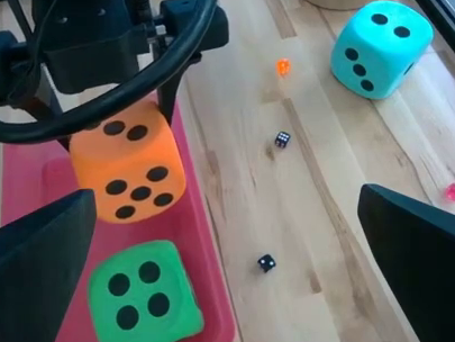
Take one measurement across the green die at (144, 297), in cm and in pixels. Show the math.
Real size ≈ 7.9 cm
Edges: (91, 317), (189, 282)
Size in the image = √((189 - 91)² + (317 - 282)²) = 104 px
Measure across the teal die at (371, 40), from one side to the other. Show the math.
Real size ≈ 8.5 cm
Edges: (347, 21), (408, 70)
Size in the image = √((408 - 347)² + (70 - 21)²) = 78 px
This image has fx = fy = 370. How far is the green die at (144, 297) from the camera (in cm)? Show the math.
Distance from the camera = focal length · real size / size in the image = 370 · 7.9 / 104 = 28.1 cm
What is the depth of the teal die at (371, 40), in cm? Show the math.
Distance from the camera = focal length · real size / size in the image = 370 · 8.5 / 78 = 40.3 cm
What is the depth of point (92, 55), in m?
0.187
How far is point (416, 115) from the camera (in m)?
0.434
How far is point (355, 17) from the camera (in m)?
0.409
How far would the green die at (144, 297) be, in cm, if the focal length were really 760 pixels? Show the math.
Distance from the camera = focal length · real size / size in the image = 760 · 7.9 / 104 = 57.7 cm
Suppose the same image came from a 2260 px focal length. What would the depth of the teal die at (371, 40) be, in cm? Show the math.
Distance from the camera = focal length · real size / size in the image = 2260 · 8.5 / 78 = 246.3 cm
